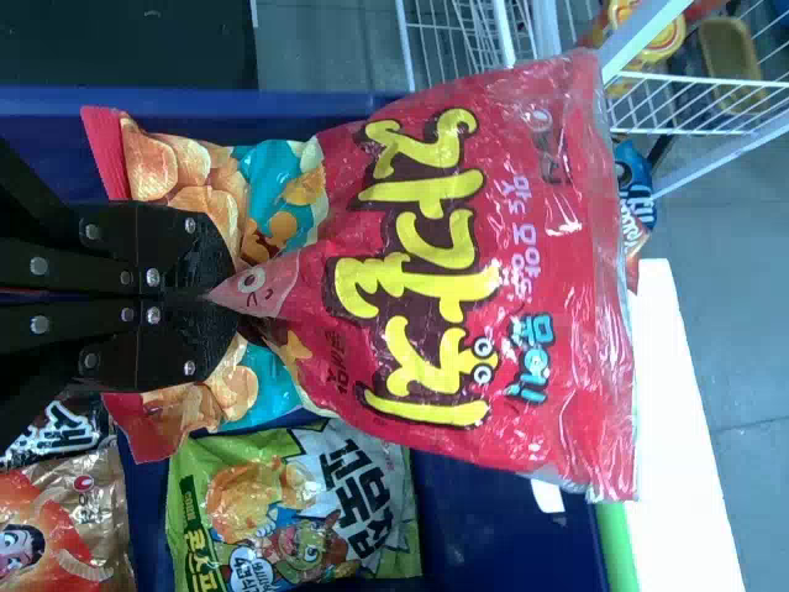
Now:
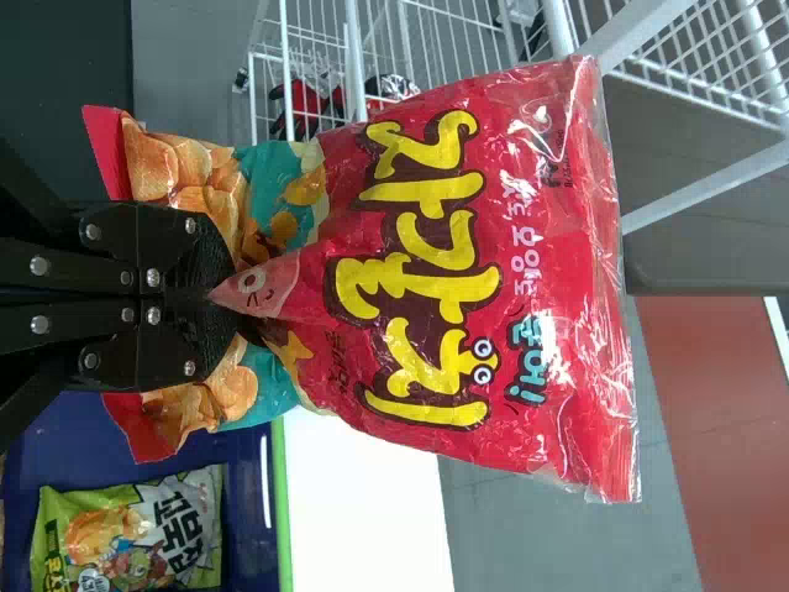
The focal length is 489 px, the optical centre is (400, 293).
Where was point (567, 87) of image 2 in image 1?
moved
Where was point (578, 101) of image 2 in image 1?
moved
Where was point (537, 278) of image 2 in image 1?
moved
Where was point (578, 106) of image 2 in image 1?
moved
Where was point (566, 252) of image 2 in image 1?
moved
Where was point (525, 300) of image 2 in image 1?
moved
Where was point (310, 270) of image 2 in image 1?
moved
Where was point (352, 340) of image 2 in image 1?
moved
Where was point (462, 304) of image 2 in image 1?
moved
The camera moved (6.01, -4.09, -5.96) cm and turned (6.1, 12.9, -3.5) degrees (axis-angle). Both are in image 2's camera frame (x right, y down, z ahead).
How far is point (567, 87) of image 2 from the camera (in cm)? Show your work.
Same point in image 1: it moved, so can't triangulate
Estimated depth: about 17.4 cm
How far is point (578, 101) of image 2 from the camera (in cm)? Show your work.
Same point in image 1: it moved, so can't triangulate
Estimated depth: about 17.4 cm
